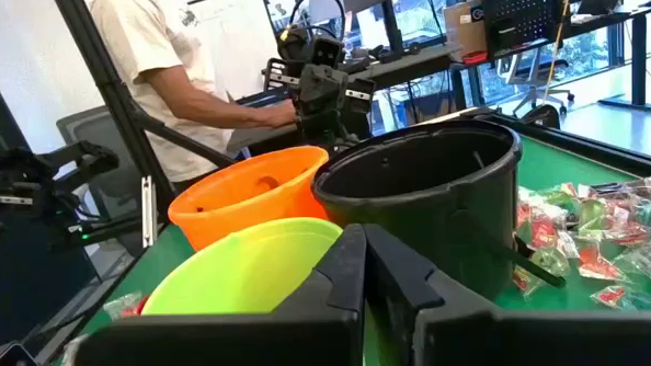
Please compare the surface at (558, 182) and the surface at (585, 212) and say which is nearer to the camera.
The surface at (585, 212)
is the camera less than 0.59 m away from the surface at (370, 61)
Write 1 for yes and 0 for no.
0
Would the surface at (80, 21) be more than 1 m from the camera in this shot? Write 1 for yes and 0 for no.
0
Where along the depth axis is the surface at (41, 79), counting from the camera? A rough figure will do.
2.70 m
